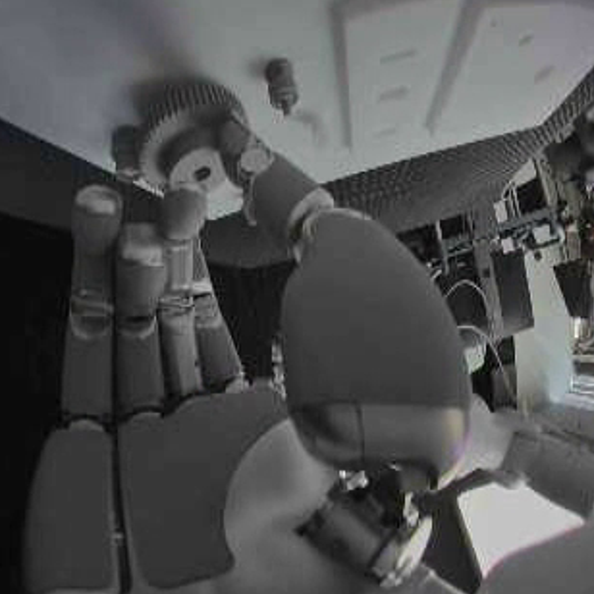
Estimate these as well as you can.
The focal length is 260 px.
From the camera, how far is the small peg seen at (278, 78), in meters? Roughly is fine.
0.10 m

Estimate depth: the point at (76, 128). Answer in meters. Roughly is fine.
0.09 m

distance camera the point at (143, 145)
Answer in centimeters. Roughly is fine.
10 cm

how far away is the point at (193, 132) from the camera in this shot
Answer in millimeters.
103 mm

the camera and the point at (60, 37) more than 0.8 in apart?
yes

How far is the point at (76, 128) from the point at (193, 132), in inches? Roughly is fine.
3 in

